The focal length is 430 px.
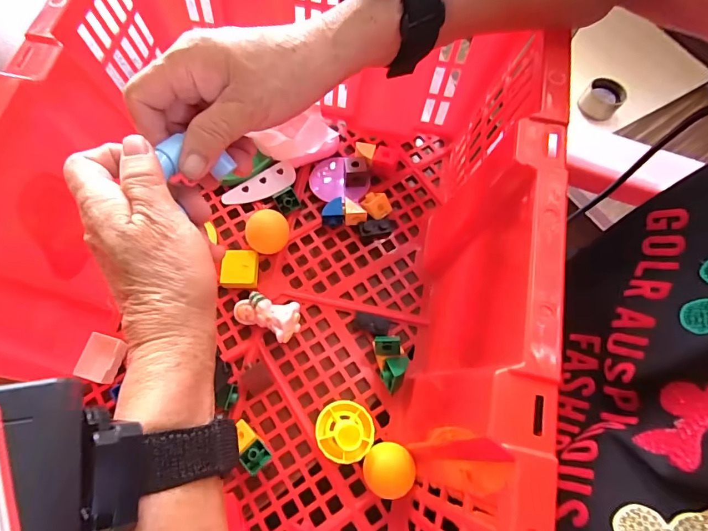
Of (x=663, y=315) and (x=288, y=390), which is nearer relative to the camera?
(x=663, y=315)

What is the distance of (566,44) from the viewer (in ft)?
0.94

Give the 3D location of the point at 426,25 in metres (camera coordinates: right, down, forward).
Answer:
(0.041, -0.140, 0.256)

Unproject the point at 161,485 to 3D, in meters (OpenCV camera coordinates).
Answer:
(-0.072, 0.082, 0.155)

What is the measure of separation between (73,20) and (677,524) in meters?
0.44

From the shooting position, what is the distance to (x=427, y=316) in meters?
0.38

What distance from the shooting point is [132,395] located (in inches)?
6.70

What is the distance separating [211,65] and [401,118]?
26.5 centimetres

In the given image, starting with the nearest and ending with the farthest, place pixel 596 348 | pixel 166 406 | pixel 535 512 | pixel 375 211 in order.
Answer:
pixel 166 406
pixel 535 512
pixel 596 348
pixel 375 211

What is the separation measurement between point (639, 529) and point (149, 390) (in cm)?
20.7

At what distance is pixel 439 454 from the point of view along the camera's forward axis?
28.1cm

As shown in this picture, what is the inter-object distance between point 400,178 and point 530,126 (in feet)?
0.56

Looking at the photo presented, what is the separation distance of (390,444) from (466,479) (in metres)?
0.09

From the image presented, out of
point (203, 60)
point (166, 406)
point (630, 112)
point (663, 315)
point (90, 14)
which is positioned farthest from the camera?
point (630, 112)

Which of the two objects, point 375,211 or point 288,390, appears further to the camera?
point 375,211

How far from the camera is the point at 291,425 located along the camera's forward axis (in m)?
0.34

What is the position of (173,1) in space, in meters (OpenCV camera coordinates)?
(-0.160, -0.232, 0.368)

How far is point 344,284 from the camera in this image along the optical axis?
0.38 meters

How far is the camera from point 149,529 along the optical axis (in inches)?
5.74

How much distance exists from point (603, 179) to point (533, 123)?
181mm

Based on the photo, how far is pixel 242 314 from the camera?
35.4cm

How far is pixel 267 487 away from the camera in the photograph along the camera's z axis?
1.066ft

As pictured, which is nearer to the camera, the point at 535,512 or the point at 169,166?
the point at 535,512
